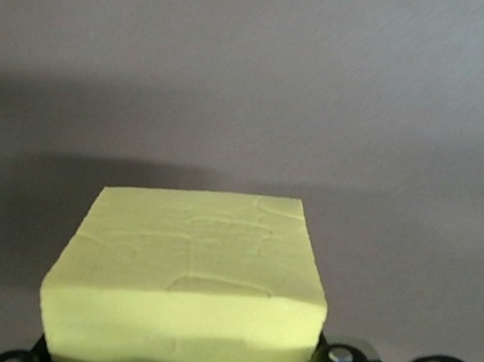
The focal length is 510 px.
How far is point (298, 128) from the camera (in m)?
0.26
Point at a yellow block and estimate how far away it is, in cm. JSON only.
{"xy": [184, 304], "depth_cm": 11.1}
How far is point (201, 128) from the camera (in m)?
0.26
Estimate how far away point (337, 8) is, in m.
0.25
